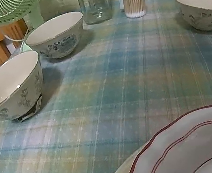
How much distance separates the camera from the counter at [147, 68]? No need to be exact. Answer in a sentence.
The camera sees the counter at [147, 68] at a depth of 286 millimeters.
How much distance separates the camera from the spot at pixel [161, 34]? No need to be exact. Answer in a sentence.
The camera sees the spot at pixel [161, 34] at a depth of 357 millimeters.
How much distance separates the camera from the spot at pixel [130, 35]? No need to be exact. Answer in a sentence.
The camera sees the spot at pixel [130, 35] at a depth of 381 millimeters.
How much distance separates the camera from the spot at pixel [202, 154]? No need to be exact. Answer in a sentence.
The camera sees the spot at pixel [202, 154] at a depth of 113 millimeters.
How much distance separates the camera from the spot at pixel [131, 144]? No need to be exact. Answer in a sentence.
The camera sees the spot at pixel [131, 144] at a depth of 198 millimeters.
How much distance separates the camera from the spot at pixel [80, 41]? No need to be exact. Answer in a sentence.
The camera sees the spot at pixel [80, 41] at a depth of 422 millimeters.
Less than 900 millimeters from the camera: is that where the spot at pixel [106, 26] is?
Yes.
